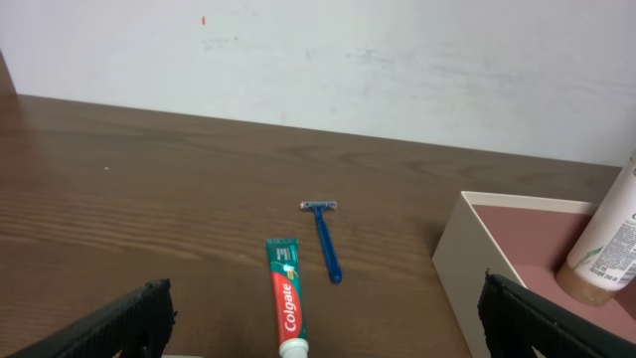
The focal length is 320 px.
**Question:** lateral offset of the tube seen at (597, 271) from the end effector's fingertips. Report lengths in mm. A rough figure will do.
**Answer:** 263 to the right

**Question:** Is the target, the toothpaste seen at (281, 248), left or right of where the fingers are?
**Answer:** left

**Question:** How much further along its pointing direction must the tool tip go to reach the level of the tube seen at (597, 271) (mm)? A rough figure will do.
**Answer:** 164

**Question:** How far does the arm still need to advance before the fingertips are even with the toothpaste (mm)? A rough figure will do.
**Answer:** 191

